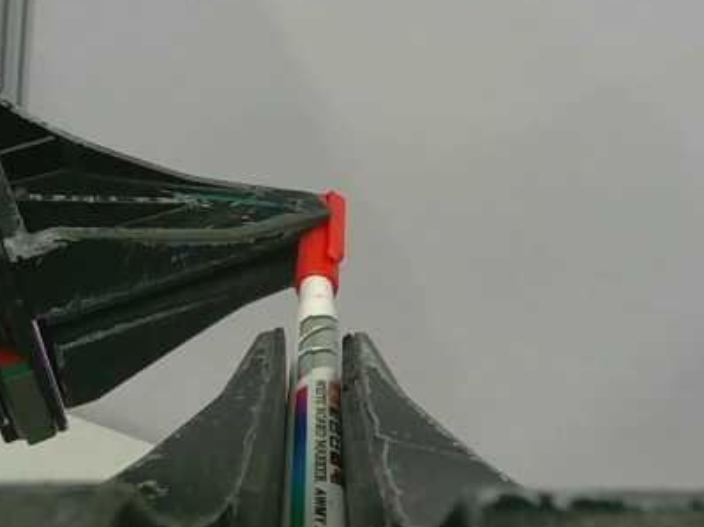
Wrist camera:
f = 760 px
Need depth of pixel [57, 235] from the camera. Answer: Roughly 17.1 centimeters.
Need depth of pixel [666, 185] from the camera. Answer: Roughly 71.7 centimeters.
Need depth of pixel [554, 233] from the camera. Answer: Roughly 75.1 centimeters.
Need depth of pixel [593, 490] from the camera. Answer: Roughly 78.9 centimeters.
Need depth of pixel [232, 464] from the camera. Answer: Roughly 8.3 centimeters.
Need depth of pixel [69, 212] from the camera. Answer: Roughly 19.5 centimeters.
what is distance of pixel [52, 92] to the camera Answer: Roughly 86.7 centimeters.
Measure pixel [666, 185] to pixel [57, 235], straight line. Answer: Roughly 65.6 centimeters.
